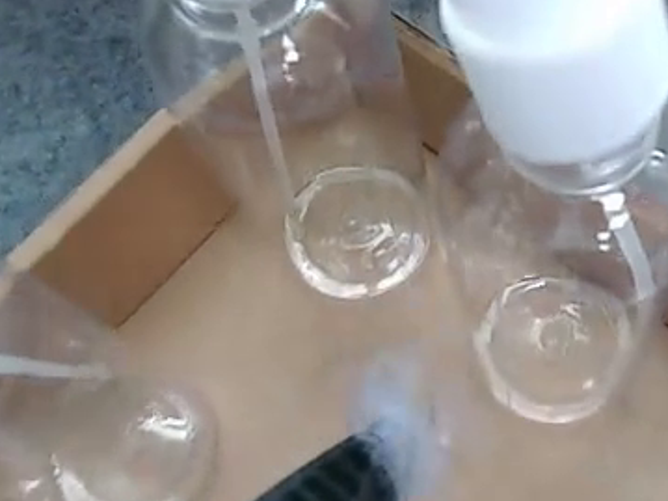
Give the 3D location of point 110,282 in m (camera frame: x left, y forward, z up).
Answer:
(0.052, 0.204, -0.008)

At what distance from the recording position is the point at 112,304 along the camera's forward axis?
210 millimetres

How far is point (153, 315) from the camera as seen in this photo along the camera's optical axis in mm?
216

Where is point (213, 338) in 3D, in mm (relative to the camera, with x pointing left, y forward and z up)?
(29, 210, -22)

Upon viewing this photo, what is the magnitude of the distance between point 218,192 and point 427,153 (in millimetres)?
54

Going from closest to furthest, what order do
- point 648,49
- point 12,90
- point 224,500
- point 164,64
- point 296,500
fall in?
point 648,49, point 296,500, point 164,64, point 224,500, point 12,90

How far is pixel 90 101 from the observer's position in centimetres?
24.6

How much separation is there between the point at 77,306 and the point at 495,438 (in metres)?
0.098

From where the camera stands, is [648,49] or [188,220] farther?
[188,220]

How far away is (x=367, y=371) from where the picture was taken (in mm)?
198

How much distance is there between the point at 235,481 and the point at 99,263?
2.29 inches

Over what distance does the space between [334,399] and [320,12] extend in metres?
0.098

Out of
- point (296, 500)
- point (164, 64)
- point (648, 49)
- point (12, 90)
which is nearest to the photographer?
point (648, 49)

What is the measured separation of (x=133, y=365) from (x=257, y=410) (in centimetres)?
3.4

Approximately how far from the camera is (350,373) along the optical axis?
0.199 metres

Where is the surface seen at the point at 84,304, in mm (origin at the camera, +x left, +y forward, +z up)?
(56, 200, -13)

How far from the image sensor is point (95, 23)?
0.256m

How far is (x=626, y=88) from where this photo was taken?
0.087 metres

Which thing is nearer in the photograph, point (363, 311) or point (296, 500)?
point (296, 500)

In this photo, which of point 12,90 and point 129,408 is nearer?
point 129,408

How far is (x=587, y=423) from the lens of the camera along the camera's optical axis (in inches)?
7.19

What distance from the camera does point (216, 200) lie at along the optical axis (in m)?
0.217

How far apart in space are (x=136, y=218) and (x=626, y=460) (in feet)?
0.402
